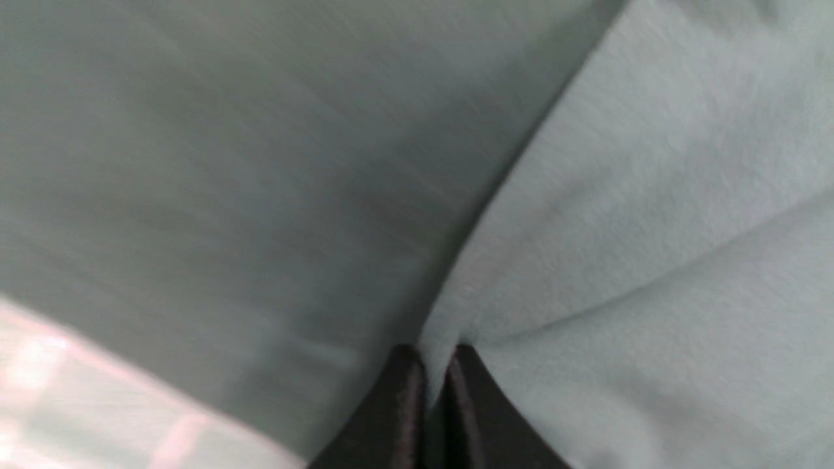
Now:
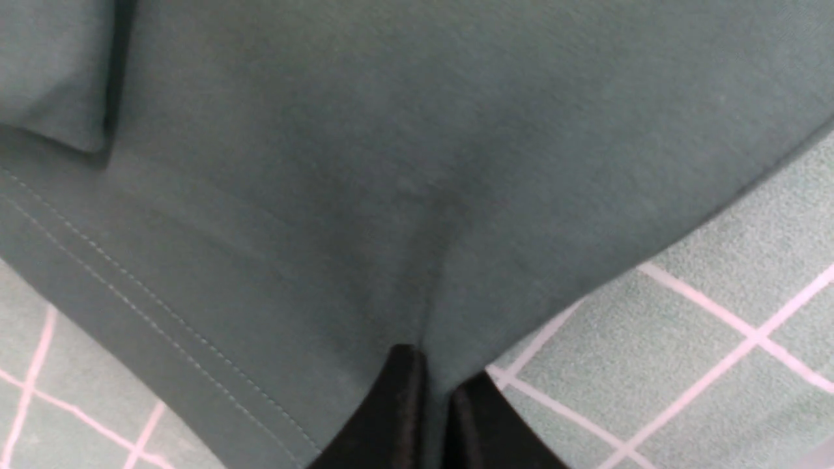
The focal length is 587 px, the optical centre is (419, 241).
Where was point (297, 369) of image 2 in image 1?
out of view
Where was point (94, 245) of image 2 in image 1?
out of view
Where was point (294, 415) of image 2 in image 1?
out of view
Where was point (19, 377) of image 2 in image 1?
out of view
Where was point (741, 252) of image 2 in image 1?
out of view
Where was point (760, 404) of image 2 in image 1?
out of view
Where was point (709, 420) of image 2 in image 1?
out of view
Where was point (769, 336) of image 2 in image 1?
out of view
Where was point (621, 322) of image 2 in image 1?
out of view
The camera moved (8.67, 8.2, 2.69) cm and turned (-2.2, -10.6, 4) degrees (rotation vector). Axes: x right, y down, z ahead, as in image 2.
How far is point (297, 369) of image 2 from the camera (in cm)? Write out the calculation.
In image 1: out of view, so can't triangulate
Depth: about 13.9 cm
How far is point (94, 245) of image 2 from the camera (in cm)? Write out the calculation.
In image 1: out of view, so can't triangulate
Depth: about 14.2 cm
